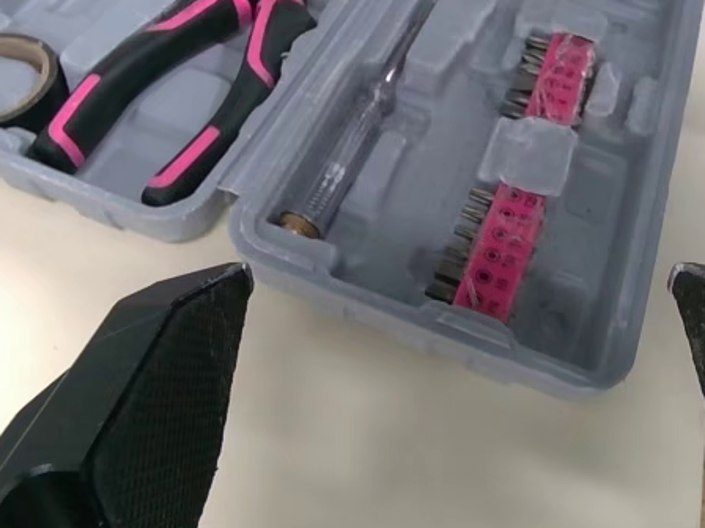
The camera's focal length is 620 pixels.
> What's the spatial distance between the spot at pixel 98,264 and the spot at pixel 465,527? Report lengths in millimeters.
approximately 127 mm
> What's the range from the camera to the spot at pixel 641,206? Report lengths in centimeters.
approximately 18.7 cm
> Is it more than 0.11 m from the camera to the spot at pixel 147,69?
yes
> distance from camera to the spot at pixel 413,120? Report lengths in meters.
approximately 0.214 m
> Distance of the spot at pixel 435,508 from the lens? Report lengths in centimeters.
approximately 15.7 cm
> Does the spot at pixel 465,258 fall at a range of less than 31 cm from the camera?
yes
